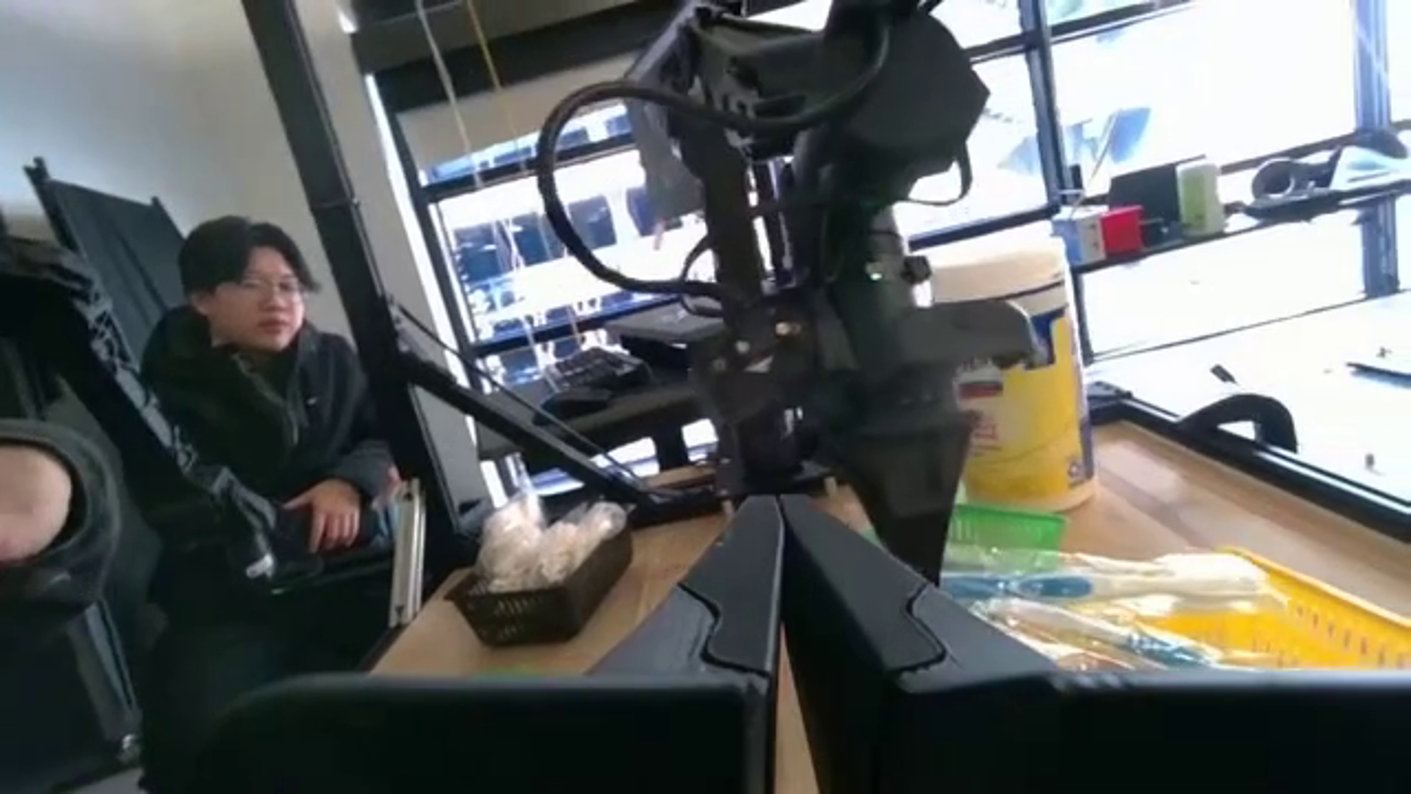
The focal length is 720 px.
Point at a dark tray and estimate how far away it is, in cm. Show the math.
Location: (532, 616)
Edge pixels: (469, 622), (621, 577)
Size in the image = sqrt((621 - 469)^2 + (622 - 577)^2) = 159 px
Physical size ≈ 13.1 cm
Depth = focal length * physical size / size in the image = 720 * 13.1 / 159 = 59.3 cm
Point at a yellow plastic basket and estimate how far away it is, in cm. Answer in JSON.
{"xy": [1334, 631], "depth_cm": 30.6}
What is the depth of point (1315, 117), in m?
3.304
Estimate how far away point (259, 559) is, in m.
0.800
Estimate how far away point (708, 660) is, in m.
0.060
